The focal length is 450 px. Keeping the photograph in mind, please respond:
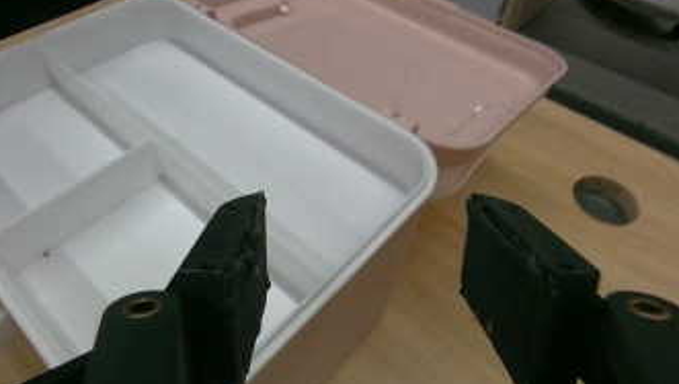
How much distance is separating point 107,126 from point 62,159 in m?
0.027

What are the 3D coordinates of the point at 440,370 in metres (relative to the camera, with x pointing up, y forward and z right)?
(-0.104, 0.259, 0.058)

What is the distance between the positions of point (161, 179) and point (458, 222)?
0.211 m

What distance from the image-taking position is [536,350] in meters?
0.071

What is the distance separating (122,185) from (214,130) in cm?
5.5

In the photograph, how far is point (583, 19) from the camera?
164.8 centimetres

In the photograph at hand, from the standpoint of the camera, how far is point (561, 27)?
161.2 centimetres

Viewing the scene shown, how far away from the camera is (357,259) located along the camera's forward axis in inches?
6.19

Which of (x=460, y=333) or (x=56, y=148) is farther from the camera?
(x=460, y=333)

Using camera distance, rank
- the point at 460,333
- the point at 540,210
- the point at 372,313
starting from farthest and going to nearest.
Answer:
the point at 540,210, the point at 460,333, the point at 372,313

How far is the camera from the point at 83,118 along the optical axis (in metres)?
0.231

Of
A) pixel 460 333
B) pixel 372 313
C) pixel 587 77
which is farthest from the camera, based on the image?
pixel 587 77

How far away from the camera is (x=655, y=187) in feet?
1.174

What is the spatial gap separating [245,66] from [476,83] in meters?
0.152

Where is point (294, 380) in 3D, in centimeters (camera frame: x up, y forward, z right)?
(-7.9, 18.5, -1.9)

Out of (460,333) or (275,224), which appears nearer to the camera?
(275,224)

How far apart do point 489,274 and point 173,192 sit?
0.158m

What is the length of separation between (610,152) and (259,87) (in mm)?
306

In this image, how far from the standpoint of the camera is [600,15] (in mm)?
1670

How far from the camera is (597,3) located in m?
1.726

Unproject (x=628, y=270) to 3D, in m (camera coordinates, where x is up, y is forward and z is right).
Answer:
(-0.054, 0.308, 0.198)

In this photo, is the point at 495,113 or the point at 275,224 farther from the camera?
the point at 495,113

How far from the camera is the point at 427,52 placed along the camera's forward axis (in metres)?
0.317
